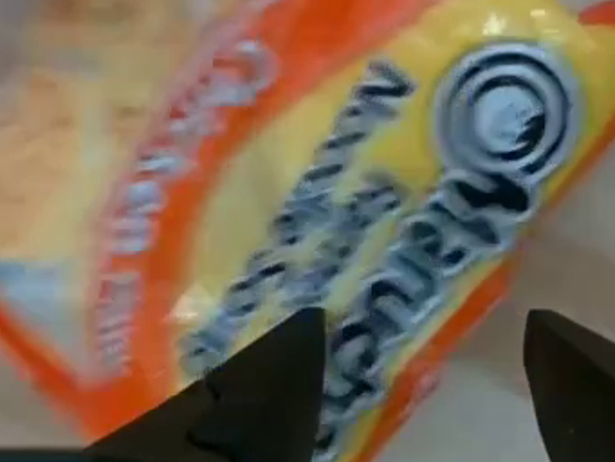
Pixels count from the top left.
Operator: Next: depth of the point at (145, 51) minus depth of the point at (534, 251).
Robot: around 2.0 cm
Operator: Next: depth of the point at (55, 435) minus depth of the point at (202, 425).
Robot: around 10.5 cm
Operator: Next: depth of the point at (42, 417) minus depth of the point at (552, 213).
Robot: around 5.3 cm
Operator: Give the depth of the point at (603, 318) relative to the camera.
Robot: around 11.7 cm
Operator: I want to know how far the point at (534, 251) is from the point at (55, 435).
Robot: around 13.8 cm
Operator: How far is the point at (202, 425) away from the point at (42, 417)?
Robot: around 12.6 cm
